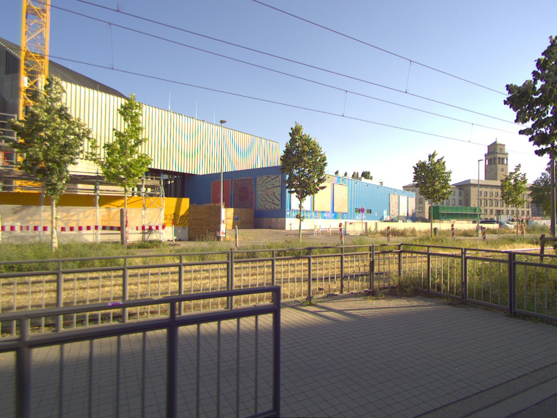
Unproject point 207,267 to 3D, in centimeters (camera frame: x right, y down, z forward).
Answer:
(-206, 165, 1019)

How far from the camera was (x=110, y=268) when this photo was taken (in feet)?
32.8

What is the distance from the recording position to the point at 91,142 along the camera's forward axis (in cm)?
1993

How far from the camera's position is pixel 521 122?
24.1ft

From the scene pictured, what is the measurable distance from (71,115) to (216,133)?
49.0 m

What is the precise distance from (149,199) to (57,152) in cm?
1268

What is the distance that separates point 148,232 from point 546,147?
23097 millimetres

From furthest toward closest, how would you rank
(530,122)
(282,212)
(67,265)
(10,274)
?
(282,212) > (67,265) > (10,274) > (530,122)

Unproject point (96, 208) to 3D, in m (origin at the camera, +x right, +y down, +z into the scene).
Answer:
(-11.71, -0.04, 23.06)

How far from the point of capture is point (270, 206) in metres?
46.0

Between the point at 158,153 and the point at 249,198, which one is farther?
the point at 158,153

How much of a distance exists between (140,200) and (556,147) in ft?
70.4

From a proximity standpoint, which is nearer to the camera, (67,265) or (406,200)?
(67,265)

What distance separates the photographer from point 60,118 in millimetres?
11518

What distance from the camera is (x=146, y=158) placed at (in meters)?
21.5

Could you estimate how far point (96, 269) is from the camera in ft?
32.6

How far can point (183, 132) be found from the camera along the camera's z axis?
5610 cm

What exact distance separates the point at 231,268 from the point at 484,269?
6795mm

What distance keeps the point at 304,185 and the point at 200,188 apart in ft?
137

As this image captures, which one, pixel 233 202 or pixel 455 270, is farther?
pixel 233 202

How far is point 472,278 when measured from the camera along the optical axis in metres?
6.18

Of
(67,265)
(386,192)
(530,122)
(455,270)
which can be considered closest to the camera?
(455,270)

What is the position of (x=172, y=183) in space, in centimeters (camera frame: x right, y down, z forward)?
(-1768, -415, 5915)
